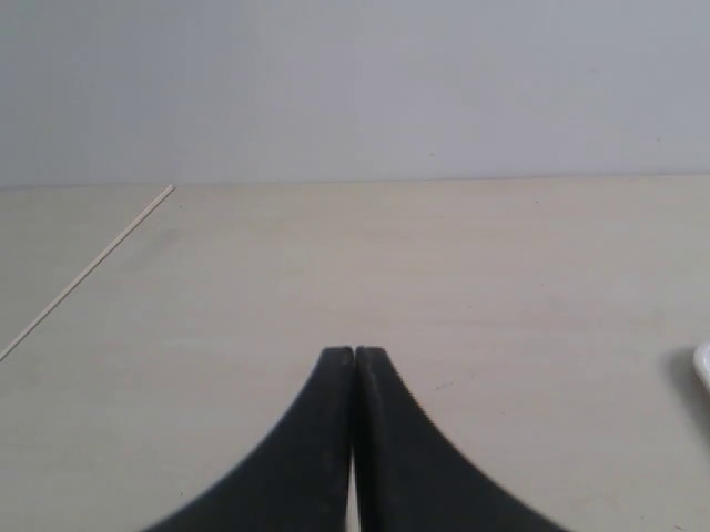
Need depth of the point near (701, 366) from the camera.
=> Approximately 14.3 inches
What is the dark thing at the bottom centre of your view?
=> Your gripper's fingers
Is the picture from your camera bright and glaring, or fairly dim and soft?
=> Fairly dim and soft
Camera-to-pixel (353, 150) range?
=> Approximately 27.1 inches
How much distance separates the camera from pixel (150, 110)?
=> Approximately 27.2 inches
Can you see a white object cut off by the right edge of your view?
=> Yes, part of a white object shows at the right edge.
